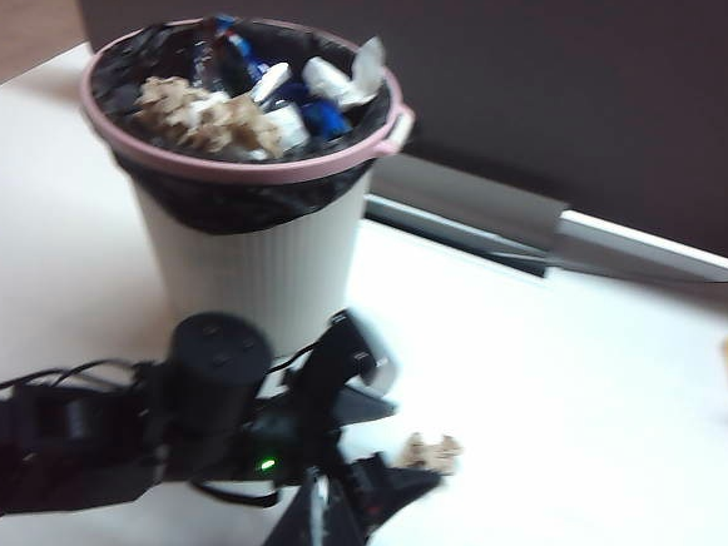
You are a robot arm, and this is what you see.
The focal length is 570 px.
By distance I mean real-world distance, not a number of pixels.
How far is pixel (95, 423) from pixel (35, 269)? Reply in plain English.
It comes to 400 mm.
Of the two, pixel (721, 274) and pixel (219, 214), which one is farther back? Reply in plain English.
I think pixel (721, 274).
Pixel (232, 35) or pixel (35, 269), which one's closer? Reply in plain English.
Pixel (232, 35) is nearer the lens.
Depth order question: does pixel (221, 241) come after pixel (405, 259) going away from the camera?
no
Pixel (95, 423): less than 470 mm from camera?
yes
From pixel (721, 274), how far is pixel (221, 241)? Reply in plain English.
Straight line: 654 mm.
